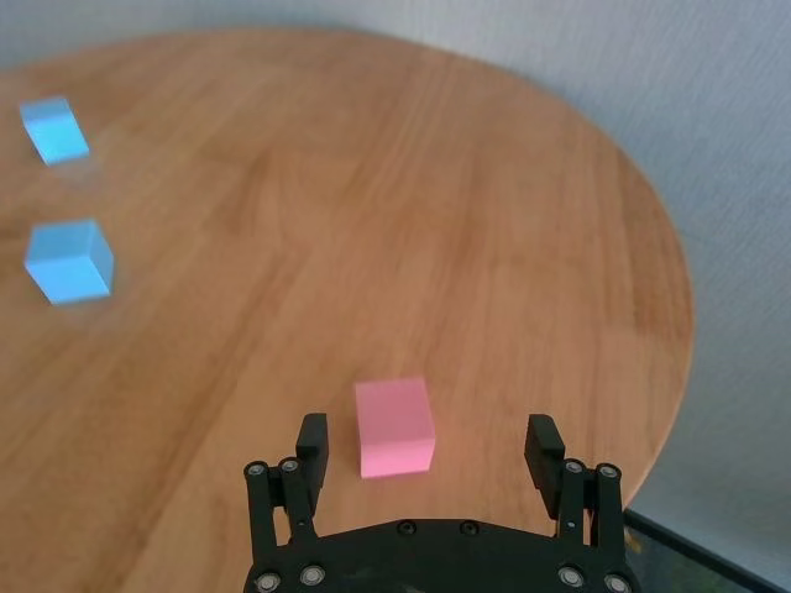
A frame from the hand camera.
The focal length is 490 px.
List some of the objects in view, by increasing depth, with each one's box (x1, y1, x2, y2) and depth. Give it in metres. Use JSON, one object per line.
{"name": "pink cube", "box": [355, 378, 435, 478], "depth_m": 0.196}
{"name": "blue cube", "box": [25, 220, 114, 305], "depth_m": 0.249}
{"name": "blue cube", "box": [20, 96, 89, 166], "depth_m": 0.335}

